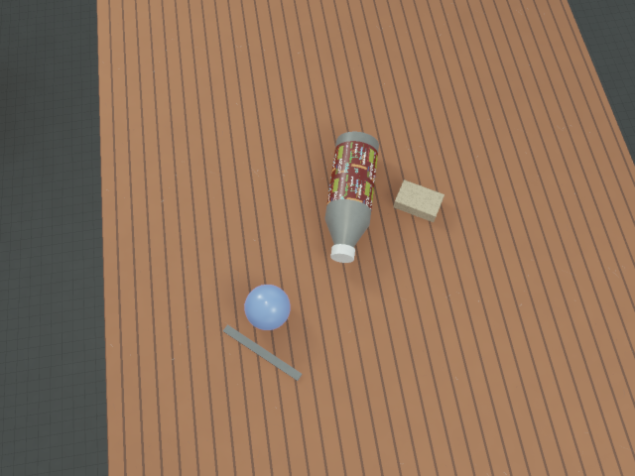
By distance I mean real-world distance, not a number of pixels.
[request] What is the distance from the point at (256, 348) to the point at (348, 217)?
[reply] 7.9 inches
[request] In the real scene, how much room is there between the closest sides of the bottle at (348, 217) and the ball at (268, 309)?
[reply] 3.0 inches
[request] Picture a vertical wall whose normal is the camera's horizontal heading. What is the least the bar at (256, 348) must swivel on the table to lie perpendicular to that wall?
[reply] 56 degrees
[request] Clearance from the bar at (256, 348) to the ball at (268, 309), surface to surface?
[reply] 0.8 inches
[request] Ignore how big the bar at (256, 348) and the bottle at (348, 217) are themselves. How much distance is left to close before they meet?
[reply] 5.6 inches
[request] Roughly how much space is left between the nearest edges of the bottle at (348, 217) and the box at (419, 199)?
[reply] 1.2 inches
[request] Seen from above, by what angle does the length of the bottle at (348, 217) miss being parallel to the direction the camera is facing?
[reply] 9 degrees
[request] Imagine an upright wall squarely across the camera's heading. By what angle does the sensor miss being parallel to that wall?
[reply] 66 degrees
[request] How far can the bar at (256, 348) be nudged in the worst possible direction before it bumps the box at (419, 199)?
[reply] 10.2 inches
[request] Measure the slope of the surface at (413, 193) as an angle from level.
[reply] 0 degrees
